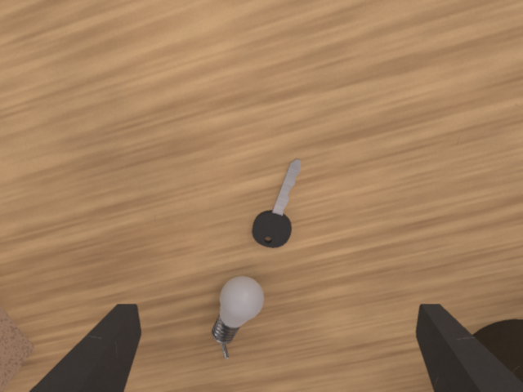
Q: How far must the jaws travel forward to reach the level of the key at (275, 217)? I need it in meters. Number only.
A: 0.087
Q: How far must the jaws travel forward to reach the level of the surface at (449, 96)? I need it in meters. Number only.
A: 0.088
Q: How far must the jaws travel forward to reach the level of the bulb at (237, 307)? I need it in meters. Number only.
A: 0.068
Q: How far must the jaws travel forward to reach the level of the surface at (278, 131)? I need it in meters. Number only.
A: 0.090
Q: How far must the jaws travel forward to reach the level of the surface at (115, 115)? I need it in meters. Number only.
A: 0.091
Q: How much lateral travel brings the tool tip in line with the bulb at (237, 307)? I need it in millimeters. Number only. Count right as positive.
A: -20
